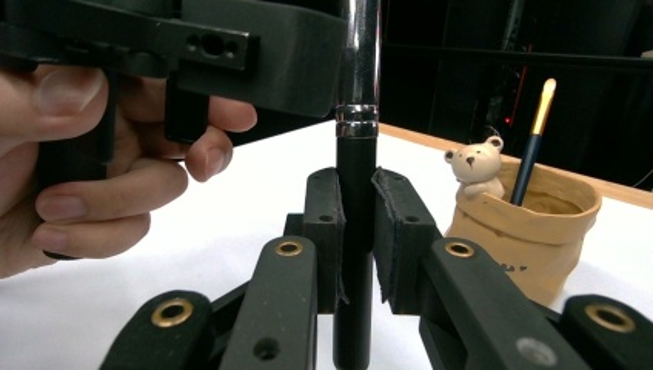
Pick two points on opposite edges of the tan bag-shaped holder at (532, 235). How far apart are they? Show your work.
Real span ≈ 6.8 cm
Edge pixels: (482, 193), (580, 254)
Span in the image = √((580 − 482)² + (254 − 193)²) = 115 px
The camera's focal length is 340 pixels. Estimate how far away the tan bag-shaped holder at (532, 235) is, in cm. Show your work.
Depth = focal length × real span / span in the image = 340 × 6.8 / 115 = 20.1 cm
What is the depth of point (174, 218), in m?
0.34
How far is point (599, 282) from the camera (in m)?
0.24
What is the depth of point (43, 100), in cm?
9.3
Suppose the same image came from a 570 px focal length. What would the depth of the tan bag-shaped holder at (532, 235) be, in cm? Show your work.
Depth = focal length × real span / span in the image = 570 × 6.8 / 115 = 33.7 cm
